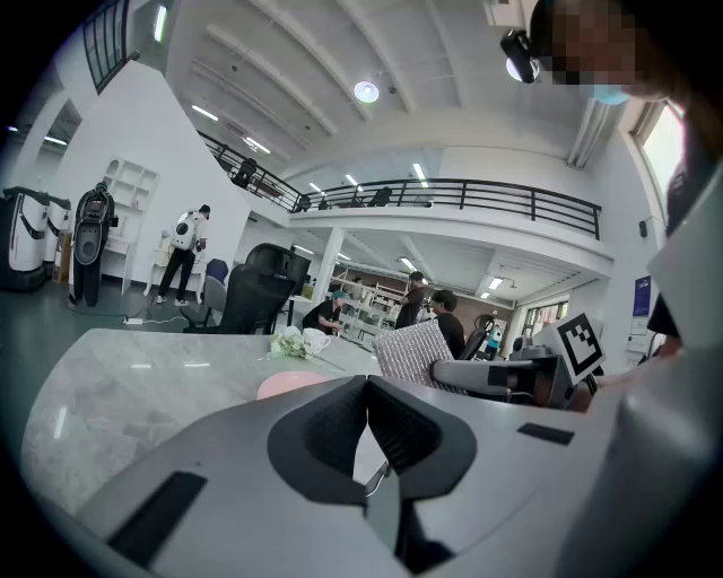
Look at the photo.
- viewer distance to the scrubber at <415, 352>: 0.18 m
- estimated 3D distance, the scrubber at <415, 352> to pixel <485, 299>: 6.58 m
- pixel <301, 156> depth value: 4.37 m
